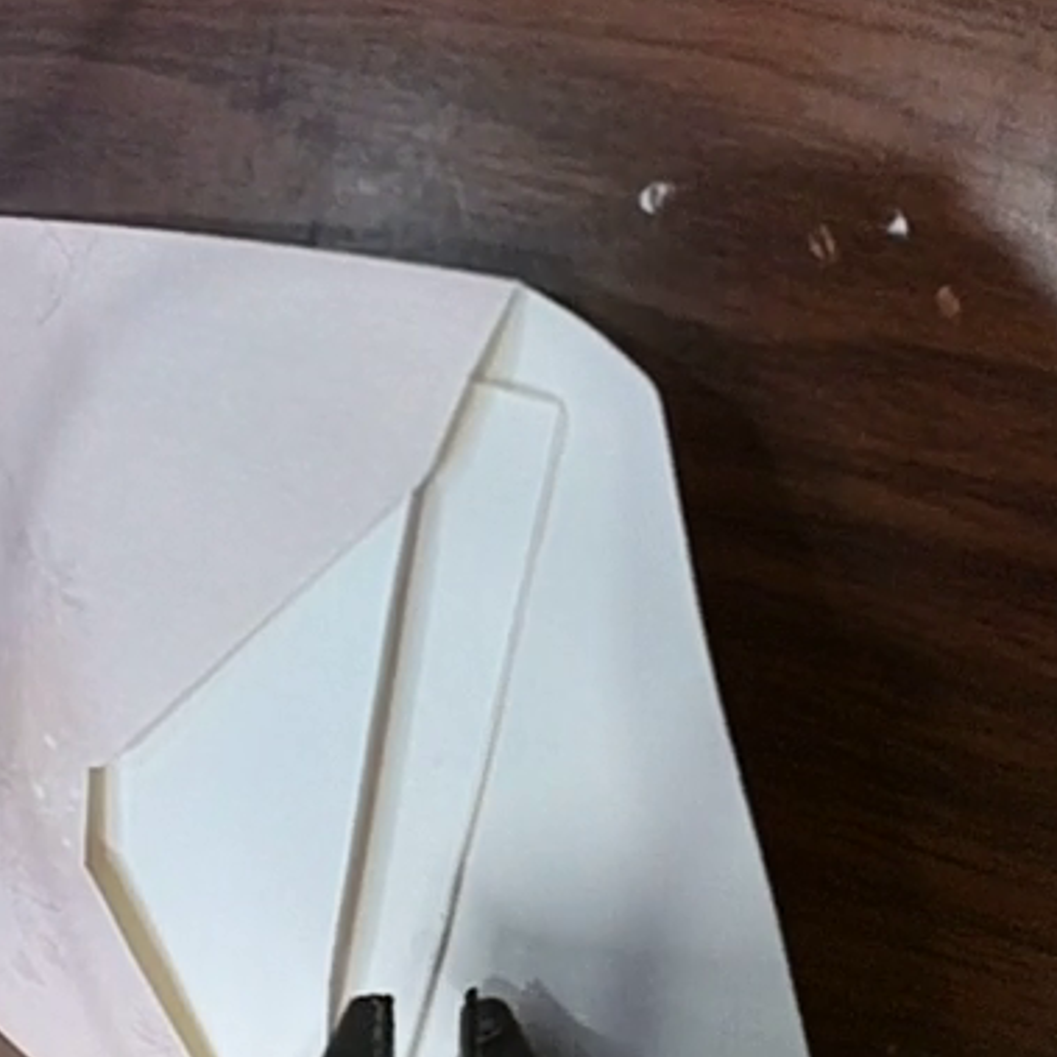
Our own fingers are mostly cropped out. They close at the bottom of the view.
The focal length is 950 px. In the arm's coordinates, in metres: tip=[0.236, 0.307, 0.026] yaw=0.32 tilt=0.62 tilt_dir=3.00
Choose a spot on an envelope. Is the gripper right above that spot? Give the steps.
Envelope: at (319, 695)
Where the gripper would land: (487, 982)
Gap right in the image ≈ -0.019 m
Gap up in the image ≈ 0.035 m
Image right, in the arm's axes = (cos(yaw), sin(yaw)) = (cos(0.32), sin(0.32)) = (0.949, 0.315)
Image up, in the arm's axes = (-sin(yaw), cos(yaw)) = (-0.315, 0.949)
Move = gap right · image right + gap up · image up = -0.019 · (0.949, 0.315) + 0.035 · (-0.315, 0.949) = (-0.029, 0.027) m
New position = tip + move = (0.236, 0.307) + (-0.029, 0.027) = (0.207, 0.334) m
Distance to move = √((-0.029)² + 0.027²) = 0.040 m
Lined up (within 0.02 m)? 0.040 ≥ 0.02, so no
